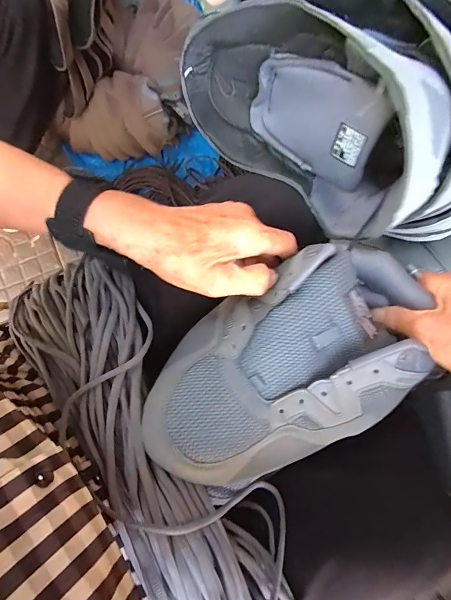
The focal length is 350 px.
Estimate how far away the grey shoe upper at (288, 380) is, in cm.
26.1
